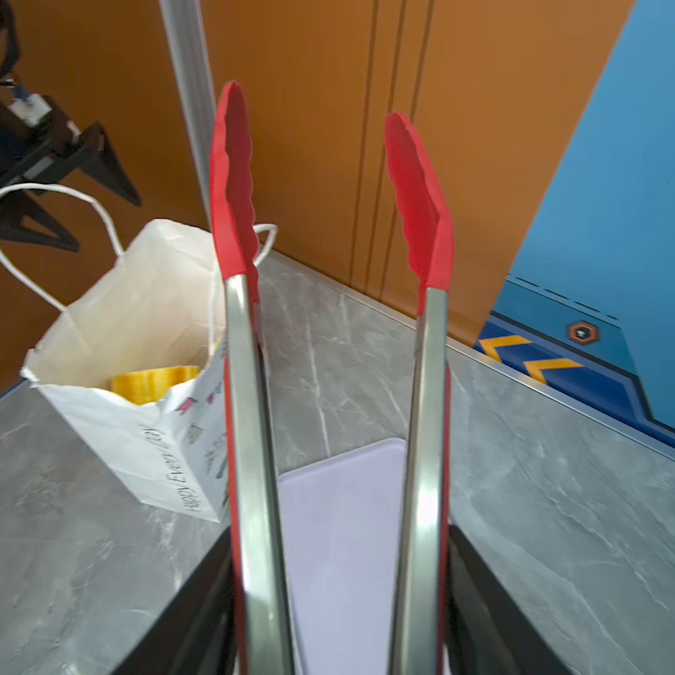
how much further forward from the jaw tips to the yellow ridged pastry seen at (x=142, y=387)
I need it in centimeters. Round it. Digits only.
27
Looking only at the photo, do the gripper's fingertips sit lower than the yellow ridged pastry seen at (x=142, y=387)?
yes
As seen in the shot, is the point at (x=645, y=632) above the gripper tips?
no
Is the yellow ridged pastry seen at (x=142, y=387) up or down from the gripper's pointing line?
down
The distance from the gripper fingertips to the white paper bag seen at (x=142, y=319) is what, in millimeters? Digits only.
428
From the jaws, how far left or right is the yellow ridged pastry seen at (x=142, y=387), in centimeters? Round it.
22 left
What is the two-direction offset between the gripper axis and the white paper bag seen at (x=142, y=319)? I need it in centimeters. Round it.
24 left, 10 down
